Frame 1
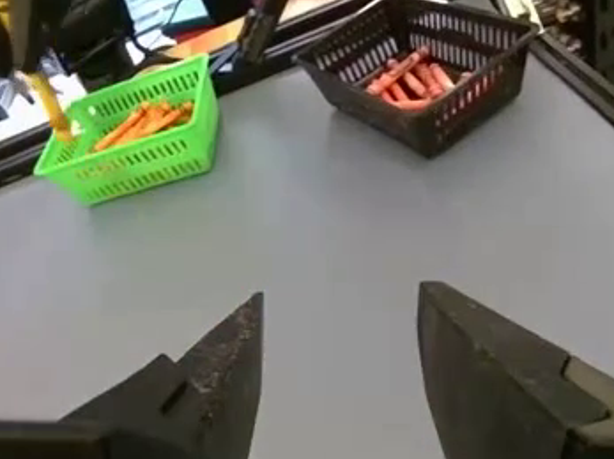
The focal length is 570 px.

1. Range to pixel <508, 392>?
70 mm
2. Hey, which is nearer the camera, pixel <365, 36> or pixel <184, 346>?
pixel <184, 346>
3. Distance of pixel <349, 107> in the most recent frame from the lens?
450 mm
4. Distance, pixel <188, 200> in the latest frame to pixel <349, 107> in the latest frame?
150 mm
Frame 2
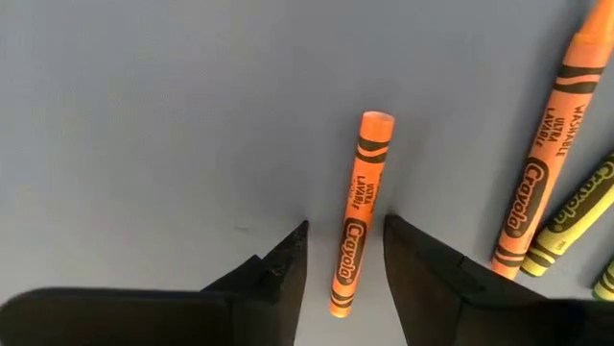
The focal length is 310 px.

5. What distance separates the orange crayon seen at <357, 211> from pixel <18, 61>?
96 mm
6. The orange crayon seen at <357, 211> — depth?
98 mm
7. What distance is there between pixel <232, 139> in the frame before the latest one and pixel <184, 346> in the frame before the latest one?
212 mm
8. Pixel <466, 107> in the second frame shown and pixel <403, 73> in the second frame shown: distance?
21 mm
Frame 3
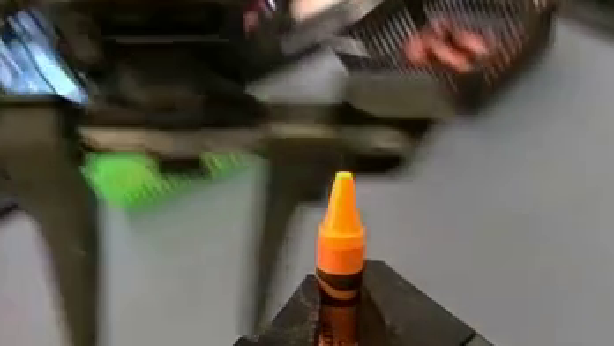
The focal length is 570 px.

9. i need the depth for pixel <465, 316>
298 mm
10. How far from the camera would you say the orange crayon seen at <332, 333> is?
91 mm
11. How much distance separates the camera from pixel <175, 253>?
427 mm
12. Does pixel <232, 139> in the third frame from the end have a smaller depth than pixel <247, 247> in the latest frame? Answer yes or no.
no
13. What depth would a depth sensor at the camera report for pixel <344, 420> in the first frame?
290 mm
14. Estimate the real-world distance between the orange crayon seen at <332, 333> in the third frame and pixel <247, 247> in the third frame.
314 mm
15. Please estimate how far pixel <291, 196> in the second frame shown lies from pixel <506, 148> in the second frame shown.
65 mm
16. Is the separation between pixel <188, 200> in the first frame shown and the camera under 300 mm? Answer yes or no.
no
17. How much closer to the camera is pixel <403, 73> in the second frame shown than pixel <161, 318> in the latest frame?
301 mm
